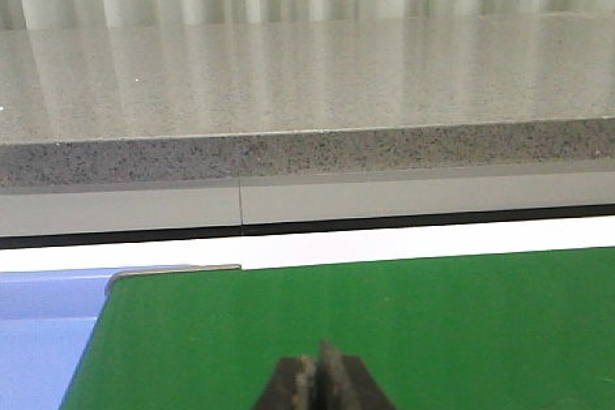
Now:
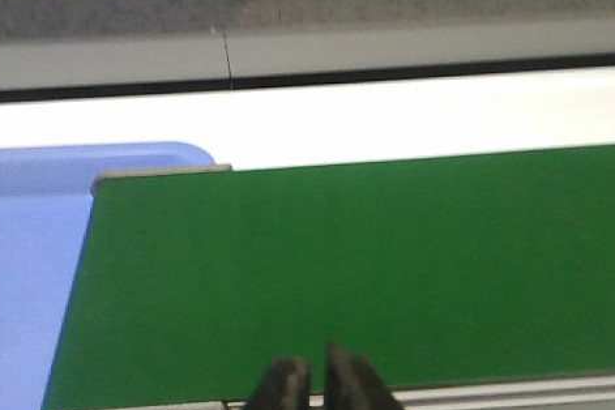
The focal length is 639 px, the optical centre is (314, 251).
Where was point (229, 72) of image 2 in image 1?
[241, 219]
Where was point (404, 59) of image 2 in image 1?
[402, 205]
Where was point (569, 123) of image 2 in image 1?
hidden
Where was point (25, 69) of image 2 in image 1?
[53, 214]
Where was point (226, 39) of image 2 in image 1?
[240, 187]
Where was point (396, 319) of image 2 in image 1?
[406, 382]
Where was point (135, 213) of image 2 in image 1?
[146, 301]
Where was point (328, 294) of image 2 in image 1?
hidden
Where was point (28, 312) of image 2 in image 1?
out of view
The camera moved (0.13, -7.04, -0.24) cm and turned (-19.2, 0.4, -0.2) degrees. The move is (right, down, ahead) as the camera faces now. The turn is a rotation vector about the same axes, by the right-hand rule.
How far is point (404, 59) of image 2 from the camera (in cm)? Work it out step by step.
In image 1: (402, 205)
Lens distortion: small
With the camera's turn undone = (402, 205) rotated by (19.2, -0.4, 0.2) degrees = (405, -24)
Parallax in y = -24 − 59 = -83 px
Pixels from centre = -24 − 251 = -275 px
Depth = (focal length × move down − pixels from centre × move ahead) / parallax = (639 × (-7.04) − (-275) × (-0.24)) / (-83) = (-4498.56 − 66) / (-83) = -4564.56 / (-83) = 55.0 cm
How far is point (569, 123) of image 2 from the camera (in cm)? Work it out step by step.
In image 1: hidden, so can't triangulate
Depth by eye ≈ 48.7 cm
